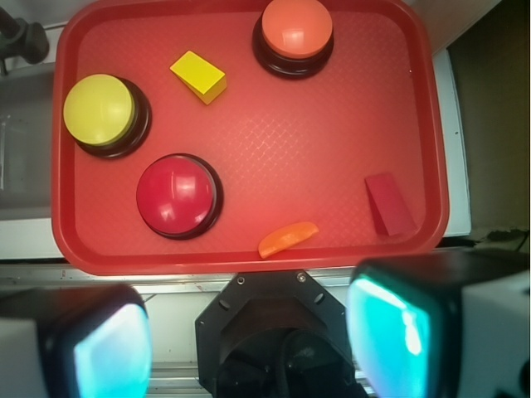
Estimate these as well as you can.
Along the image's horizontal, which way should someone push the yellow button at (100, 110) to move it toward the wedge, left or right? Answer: right
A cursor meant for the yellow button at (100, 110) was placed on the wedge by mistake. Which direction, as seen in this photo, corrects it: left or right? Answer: left
